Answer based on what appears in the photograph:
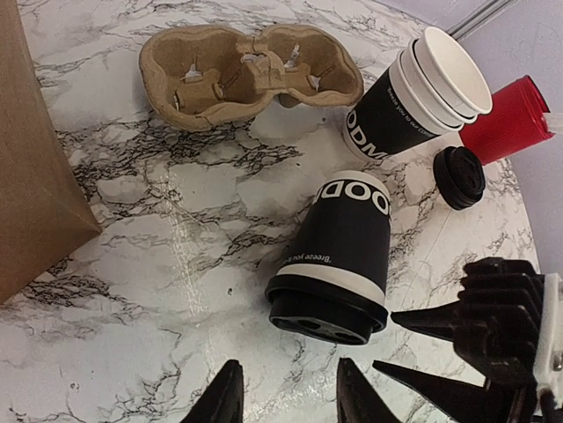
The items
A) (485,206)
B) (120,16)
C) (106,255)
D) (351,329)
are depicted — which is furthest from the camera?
(485,206)

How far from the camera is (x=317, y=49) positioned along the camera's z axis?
294 millimetres

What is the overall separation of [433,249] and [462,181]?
0.333 feet

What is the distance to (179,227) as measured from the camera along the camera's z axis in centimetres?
21.7

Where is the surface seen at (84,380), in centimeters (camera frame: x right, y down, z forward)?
(-14.5, 11.6, 15.7)

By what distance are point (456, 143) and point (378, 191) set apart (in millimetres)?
313

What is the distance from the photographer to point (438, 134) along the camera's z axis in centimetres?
23.7

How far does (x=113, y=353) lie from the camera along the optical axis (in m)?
0.173

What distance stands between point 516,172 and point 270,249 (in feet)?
2.102

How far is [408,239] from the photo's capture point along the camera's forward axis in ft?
1.037

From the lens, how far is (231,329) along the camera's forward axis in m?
0.214

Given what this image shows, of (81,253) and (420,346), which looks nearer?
(81,253)

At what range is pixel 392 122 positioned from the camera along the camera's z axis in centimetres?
24.4

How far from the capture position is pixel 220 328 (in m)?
0.211

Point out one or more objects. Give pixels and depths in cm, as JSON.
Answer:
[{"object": "brown cardboard cup carrier", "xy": [251, 75], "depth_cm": 23.3}, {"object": "loose black lid", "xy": [459, 176], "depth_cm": 34.2}, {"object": "red cup", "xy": [506, 119], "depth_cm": 35.8}, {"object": "takeout coffee", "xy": [343, 247], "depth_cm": 18.2}]

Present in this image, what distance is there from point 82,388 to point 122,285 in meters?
0.086

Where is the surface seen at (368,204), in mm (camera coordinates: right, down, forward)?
(58, -9, 205)

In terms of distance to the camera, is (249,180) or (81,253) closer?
(81,253)
